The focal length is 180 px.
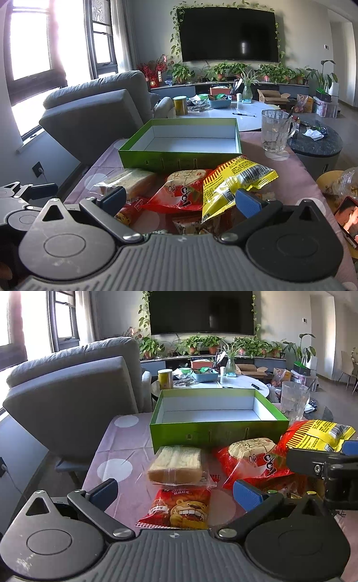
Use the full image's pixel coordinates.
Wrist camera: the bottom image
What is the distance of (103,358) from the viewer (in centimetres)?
52.9

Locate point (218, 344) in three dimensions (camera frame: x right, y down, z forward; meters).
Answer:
(0.542, -1.266, 2.208)

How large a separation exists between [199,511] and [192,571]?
17.3 centimetres

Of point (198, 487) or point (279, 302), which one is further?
point (279, 302)

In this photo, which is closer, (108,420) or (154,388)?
(108,420)

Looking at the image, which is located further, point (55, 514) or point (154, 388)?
point (154, 388)

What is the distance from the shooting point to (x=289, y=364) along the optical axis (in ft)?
7.990

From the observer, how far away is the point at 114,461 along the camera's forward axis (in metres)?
0.337

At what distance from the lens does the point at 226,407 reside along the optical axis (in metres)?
0.505

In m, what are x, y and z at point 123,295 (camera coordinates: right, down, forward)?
(-0.730, -1.918, 1.803)

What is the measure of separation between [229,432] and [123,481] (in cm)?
20.7

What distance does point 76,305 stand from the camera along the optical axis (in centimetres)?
147.3

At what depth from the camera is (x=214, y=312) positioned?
207.9 centimetres

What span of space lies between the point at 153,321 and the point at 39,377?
2.112m

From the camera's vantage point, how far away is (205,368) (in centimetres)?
119.6

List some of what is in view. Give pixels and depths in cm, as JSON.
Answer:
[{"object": "worktop", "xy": [117, 450], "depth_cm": 36.8}, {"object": "open green box", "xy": [213, 434], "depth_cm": 32.4}, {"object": "grey sofa", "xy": [78, 393], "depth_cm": 50.9}, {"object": "dark wall television", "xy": [200, 305], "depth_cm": 201.2}, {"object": "grinning cartoon bear", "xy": [182, 508], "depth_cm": 20.9}, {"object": "wrapped sponge cake", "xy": [175, 465], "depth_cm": 24.5}]

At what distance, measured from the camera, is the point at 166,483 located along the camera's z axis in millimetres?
228

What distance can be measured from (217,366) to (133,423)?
3.435 feet
